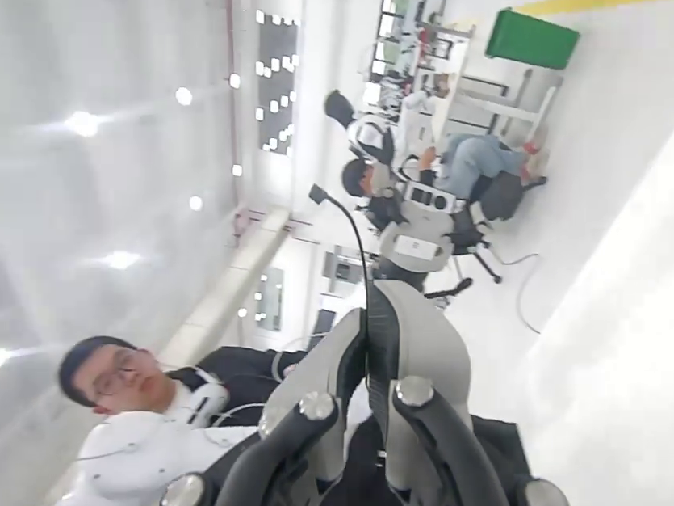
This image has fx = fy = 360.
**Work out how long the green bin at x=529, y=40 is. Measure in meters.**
0.487 m.

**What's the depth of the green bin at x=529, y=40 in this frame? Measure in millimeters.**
2066 mm.

